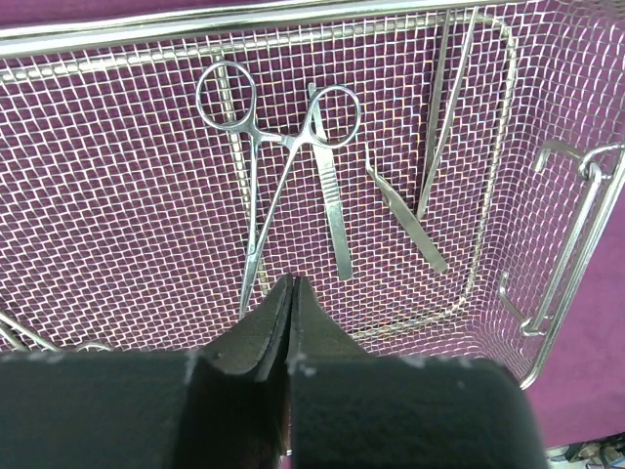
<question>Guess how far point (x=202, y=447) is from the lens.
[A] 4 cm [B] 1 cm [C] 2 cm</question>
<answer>[A] 4 cm</answer>
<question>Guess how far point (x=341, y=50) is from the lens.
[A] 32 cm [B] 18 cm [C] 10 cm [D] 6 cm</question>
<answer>[B] 18 cm</answer>
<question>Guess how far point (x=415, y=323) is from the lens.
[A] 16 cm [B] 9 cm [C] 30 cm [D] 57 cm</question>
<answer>[C] 30 cm</answer>
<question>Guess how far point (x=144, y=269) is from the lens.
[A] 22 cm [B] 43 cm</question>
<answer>[A] 22 cm</answer>
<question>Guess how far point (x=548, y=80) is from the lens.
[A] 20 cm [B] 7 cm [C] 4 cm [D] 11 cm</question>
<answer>[A] 20 cm</answer>
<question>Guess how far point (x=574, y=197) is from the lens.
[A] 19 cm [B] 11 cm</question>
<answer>[A] 19 cm</answer>
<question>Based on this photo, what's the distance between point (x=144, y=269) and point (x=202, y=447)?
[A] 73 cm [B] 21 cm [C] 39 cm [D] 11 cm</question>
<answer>[B] 21 cm</answer>
